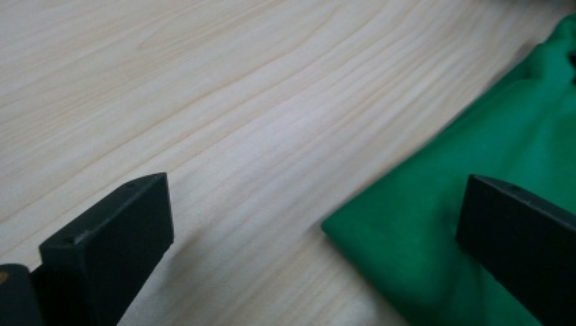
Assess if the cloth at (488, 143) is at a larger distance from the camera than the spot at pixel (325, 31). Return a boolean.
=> false
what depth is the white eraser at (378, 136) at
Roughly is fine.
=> This photo doesn't show any white eraser.
